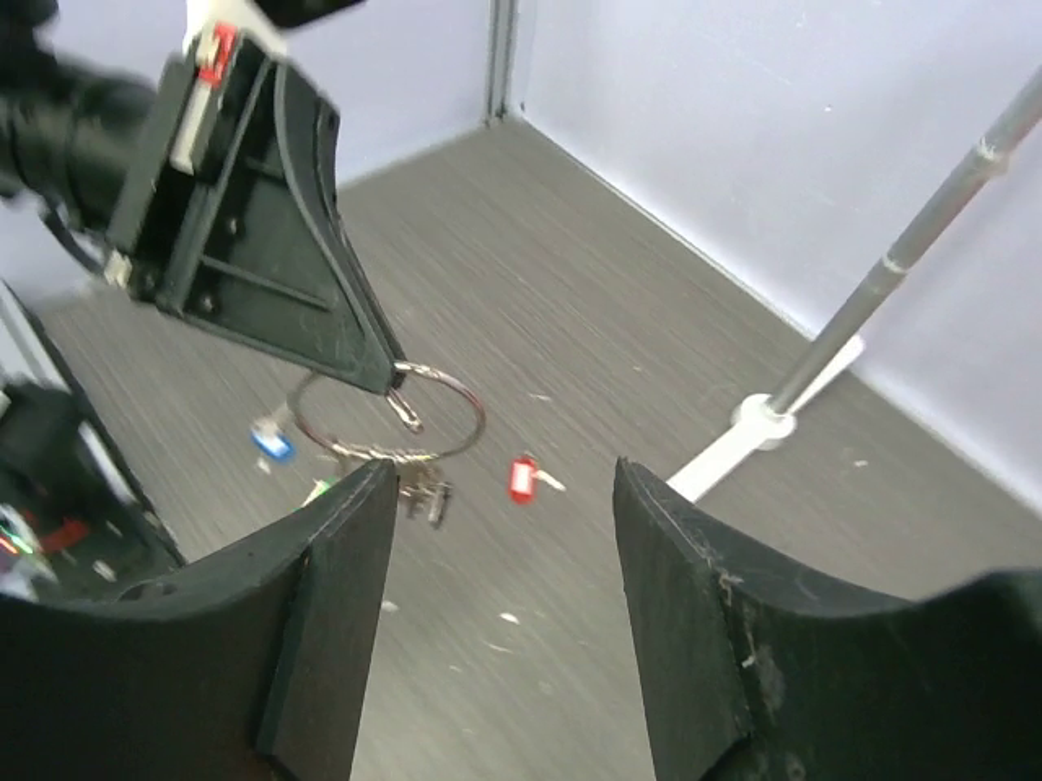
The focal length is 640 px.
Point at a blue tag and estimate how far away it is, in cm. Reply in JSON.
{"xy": [277, 446], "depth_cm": 63.2}
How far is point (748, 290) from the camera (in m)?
0.827
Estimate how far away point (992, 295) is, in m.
0.630
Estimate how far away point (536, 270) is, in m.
0.810
